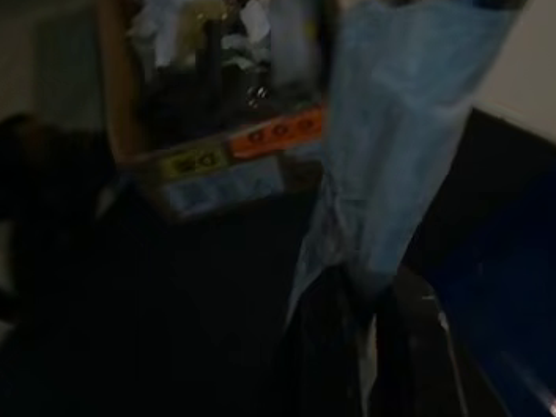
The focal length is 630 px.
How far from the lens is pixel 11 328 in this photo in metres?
0.737

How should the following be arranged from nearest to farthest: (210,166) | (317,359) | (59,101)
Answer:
(317,359) < (210,166) < (59,101)

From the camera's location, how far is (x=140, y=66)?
759 millimetres

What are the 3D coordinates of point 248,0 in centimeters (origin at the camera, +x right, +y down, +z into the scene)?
(-3.6, -25.5, 78.3)

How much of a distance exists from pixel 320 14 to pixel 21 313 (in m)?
0.492

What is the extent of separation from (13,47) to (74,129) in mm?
169

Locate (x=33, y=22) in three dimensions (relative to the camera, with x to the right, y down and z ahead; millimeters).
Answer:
(-332, -253, 885)

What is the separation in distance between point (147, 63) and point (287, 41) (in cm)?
16.7

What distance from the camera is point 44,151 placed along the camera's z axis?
73.2cm

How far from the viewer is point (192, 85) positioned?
0.691m

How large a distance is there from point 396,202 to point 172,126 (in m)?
0.643

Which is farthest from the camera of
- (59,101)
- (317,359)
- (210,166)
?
(59,101)

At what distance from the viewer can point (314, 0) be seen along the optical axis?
0.733 m

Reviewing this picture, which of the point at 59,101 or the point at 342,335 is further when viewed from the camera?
the point at 59,101

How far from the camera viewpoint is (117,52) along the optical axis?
2.315ft

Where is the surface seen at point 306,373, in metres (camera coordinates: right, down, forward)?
(0.003, 0.019, 0.073)

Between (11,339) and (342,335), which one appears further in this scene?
(11,339)

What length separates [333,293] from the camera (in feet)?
0.273

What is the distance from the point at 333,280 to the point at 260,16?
68.4 centimetres

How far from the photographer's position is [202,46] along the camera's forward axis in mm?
711

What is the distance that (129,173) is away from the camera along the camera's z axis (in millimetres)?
633
